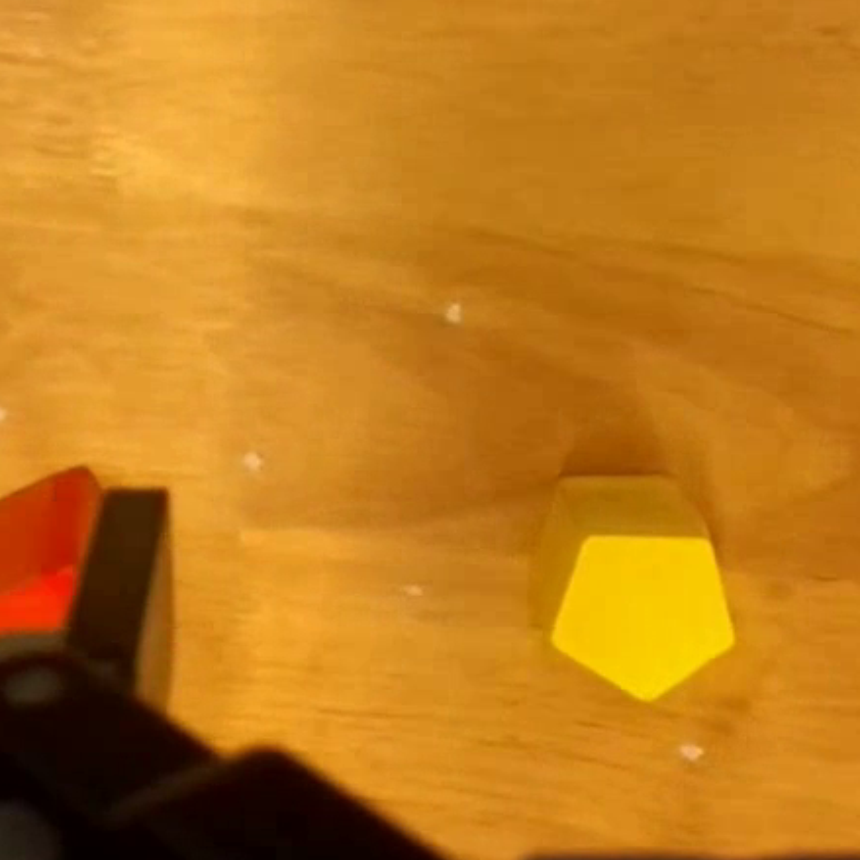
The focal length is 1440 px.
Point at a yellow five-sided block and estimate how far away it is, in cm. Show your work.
Position in the image: (633, 616)
Edges: (633, 477), (633, 696)
Size in the image = 696 - 477 = 219 px
True size ≈ 5.1 cm
Depth = focal length × true size / size in the image = 1440 × 5.1 / 219 = 33.5 cm
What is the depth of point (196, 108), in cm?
32.4
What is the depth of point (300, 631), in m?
0.36
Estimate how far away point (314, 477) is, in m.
0.34
